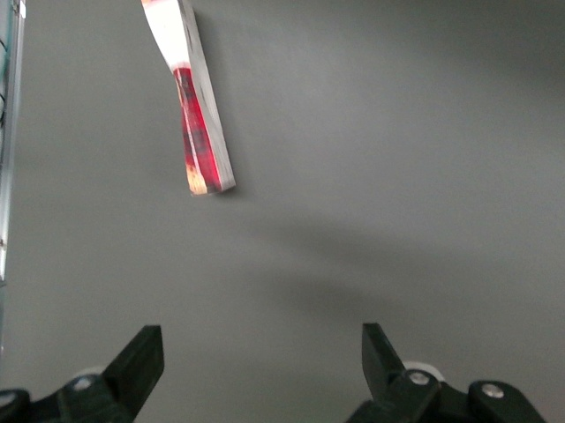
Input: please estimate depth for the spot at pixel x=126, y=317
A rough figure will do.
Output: Roughly 557 mm
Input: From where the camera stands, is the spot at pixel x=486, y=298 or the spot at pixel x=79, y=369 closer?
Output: The spot at pixel x=486, y=298
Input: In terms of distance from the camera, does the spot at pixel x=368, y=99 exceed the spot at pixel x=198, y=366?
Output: No
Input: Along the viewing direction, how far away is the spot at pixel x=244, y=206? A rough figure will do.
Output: Roughly 499 mm
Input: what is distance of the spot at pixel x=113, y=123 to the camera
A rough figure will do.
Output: Roughly 496 mm
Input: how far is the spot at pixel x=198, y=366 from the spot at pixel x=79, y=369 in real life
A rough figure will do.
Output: Roughly 212 mm
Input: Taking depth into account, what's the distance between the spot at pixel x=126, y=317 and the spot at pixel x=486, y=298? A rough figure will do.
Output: Roughly 555 mm
